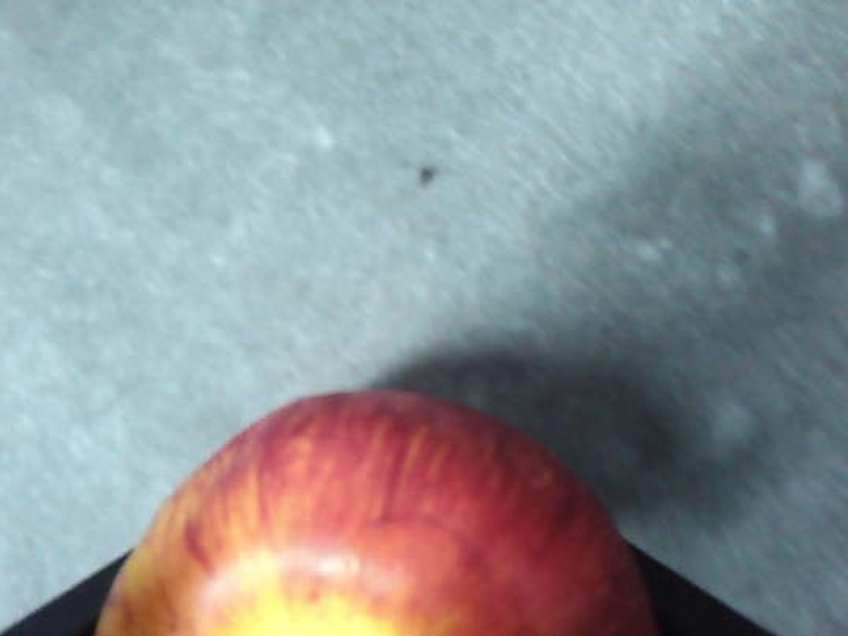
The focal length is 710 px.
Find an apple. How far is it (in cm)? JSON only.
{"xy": [382, 579], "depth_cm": 7.0}
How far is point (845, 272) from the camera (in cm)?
12.5
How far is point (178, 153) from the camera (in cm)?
14.1
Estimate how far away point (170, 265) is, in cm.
14.2
